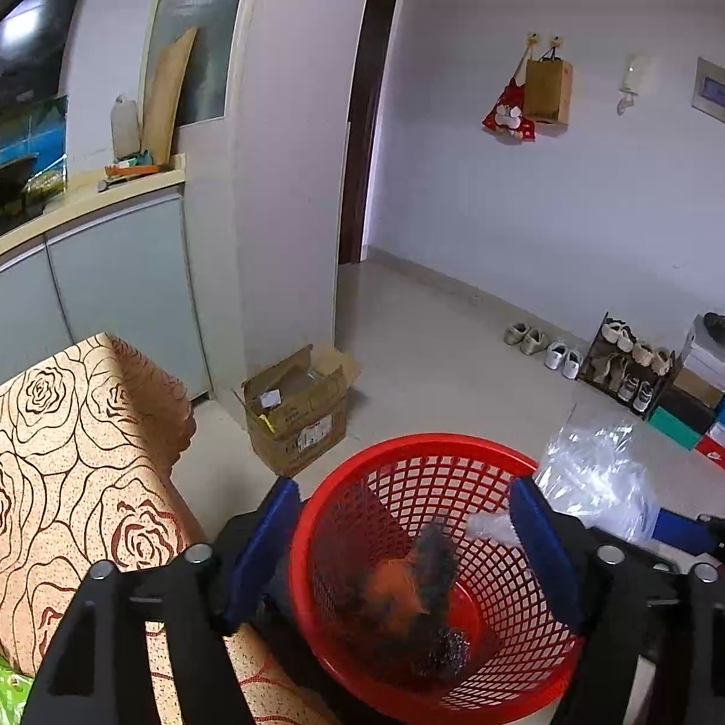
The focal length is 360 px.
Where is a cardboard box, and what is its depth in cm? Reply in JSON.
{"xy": [299, 408], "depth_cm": 87.6}
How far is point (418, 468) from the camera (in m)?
0.274
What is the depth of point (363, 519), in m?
0.272
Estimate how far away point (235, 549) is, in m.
0.076
